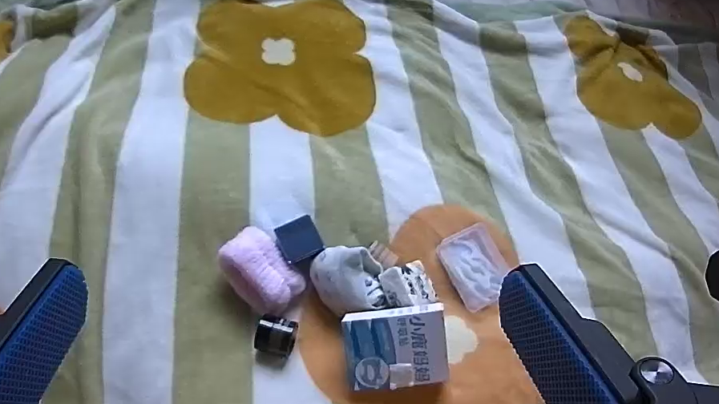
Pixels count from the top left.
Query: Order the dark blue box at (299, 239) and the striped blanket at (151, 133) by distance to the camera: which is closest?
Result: The closer one is the dark blue box.
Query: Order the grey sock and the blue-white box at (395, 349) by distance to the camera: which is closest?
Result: The closer one is the blue-white box.
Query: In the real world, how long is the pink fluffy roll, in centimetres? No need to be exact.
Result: Roughly 9 cm.
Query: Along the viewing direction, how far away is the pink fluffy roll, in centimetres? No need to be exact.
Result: Roughly 45 cm.
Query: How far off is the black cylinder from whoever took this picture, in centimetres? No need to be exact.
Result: The depth is 42 cm.
